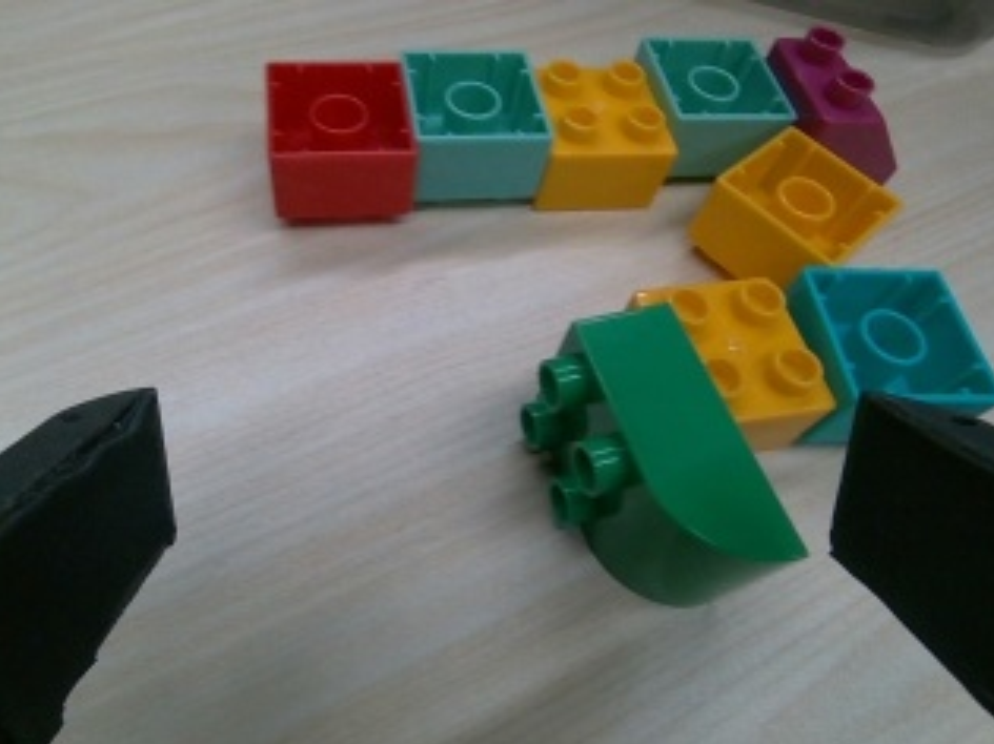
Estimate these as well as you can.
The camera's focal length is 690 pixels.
Looking at a see-through print of this image from behind, is the green block at (664, 490) to the right or left of the turquoise brick at (478, 111)?
=> Left
Sorting detections by x ascending, would the green block at (664, 490) come after or before an object sitting exactly at the image centre?
=> After
